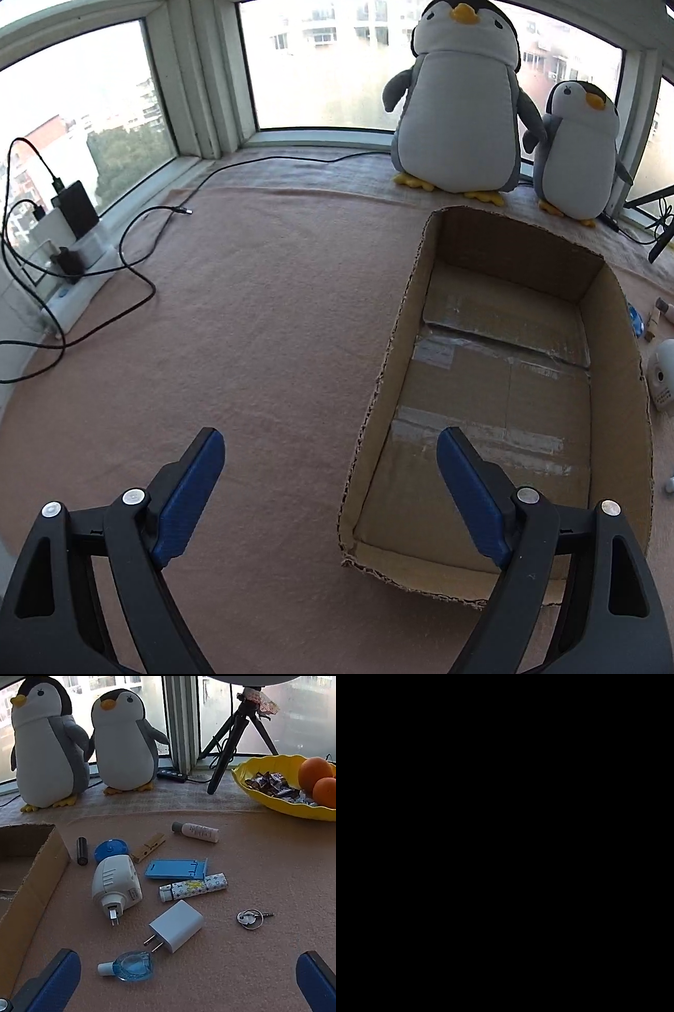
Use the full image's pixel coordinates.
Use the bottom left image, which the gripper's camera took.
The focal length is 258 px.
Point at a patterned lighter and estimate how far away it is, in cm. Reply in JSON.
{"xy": [195, 887], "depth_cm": 30.6}
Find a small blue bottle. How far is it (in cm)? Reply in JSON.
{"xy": [130, 966], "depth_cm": 23.7}
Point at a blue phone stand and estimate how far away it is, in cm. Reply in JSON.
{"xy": [176, 869], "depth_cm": 32.7}
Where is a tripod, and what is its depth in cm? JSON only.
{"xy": [228, 752], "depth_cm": 43.0}
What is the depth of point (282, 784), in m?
0.441
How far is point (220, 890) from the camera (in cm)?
31.3
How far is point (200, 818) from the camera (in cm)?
41.7
